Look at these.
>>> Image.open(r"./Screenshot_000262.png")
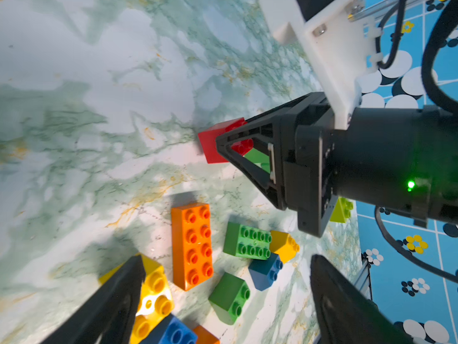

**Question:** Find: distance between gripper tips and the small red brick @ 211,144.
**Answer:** About 12.7 centimeters.

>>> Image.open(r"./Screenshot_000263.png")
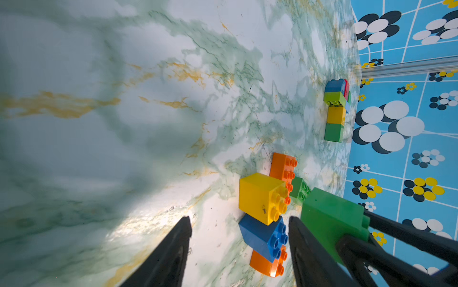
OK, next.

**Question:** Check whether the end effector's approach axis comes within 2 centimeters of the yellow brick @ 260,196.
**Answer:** Nope.

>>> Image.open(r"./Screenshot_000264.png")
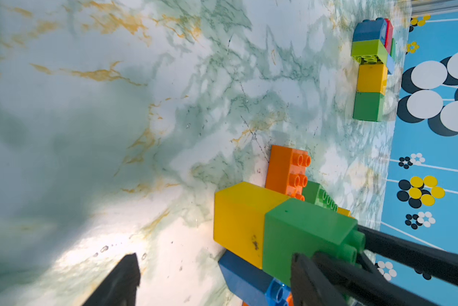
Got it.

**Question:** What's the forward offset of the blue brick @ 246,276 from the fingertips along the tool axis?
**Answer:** About 4.1 centimeters.

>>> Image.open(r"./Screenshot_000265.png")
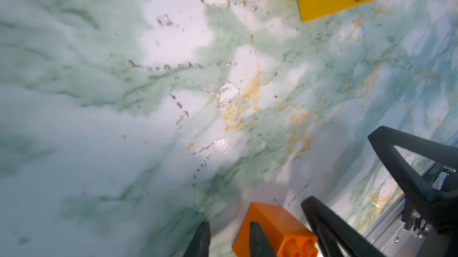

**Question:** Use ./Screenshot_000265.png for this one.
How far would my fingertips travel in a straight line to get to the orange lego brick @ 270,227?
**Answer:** About 2.5 centimeters.

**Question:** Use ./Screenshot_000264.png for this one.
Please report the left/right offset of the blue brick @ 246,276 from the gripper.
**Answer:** Right: 2.4 centimeters.

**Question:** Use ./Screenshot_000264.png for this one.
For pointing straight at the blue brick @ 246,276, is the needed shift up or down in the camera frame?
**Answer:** Down.

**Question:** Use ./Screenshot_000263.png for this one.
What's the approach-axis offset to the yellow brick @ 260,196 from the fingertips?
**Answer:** About 5.2 centimeters.

